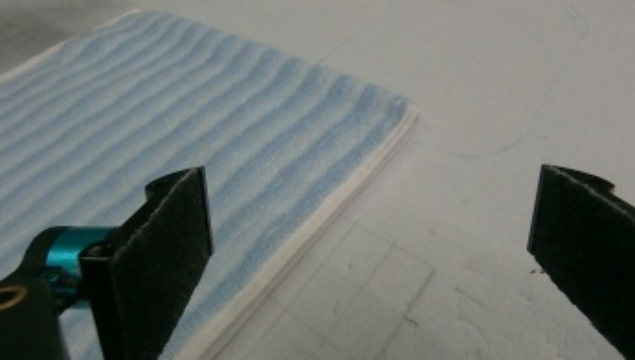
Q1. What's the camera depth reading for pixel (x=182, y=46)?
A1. 29.8 centimeters

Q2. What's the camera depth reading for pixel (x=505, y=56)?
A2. 24.5 centimeters

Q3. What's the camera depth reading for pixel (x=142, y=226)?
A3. 7.4 centimeters

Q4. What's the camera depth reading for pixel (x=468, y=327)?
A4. 14.4 centimeters

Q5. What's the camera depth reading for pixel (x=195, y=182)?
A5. 9.9 centimeters

